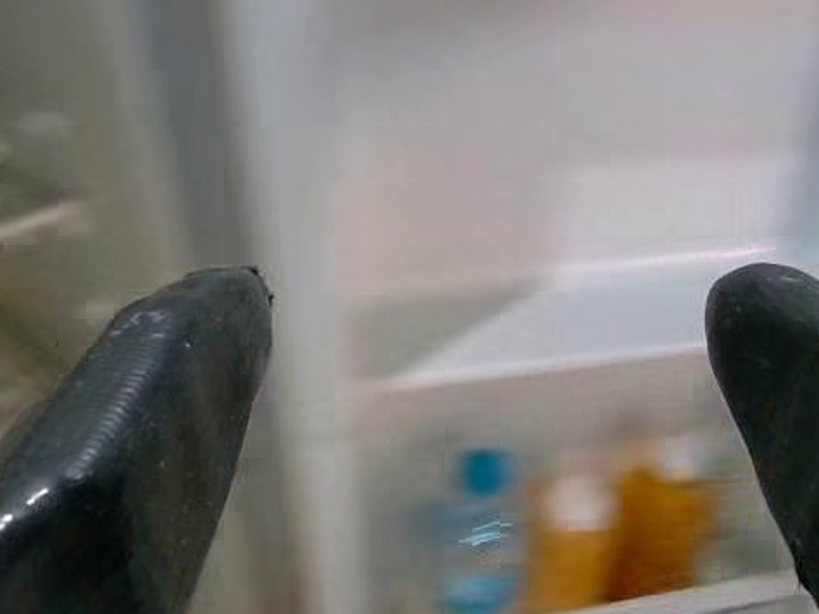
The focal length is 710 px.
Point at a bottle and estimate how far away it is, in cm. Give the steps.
Position in the image: (481, 526)
Endpoints: (438, 535), (521, 539)
Apparent size = sqrt((521 - 438)**2 + (539 - 535)**2) = 83 px
Actual size ~ 5.3 cm
Depth = focal length * actual size / apparent size = 710 * 5.3 / 83 = 45.3 cm
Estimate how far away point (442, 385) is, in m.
0.376
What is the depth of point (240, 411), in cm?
9.0
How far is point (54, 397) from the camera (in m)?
0.065
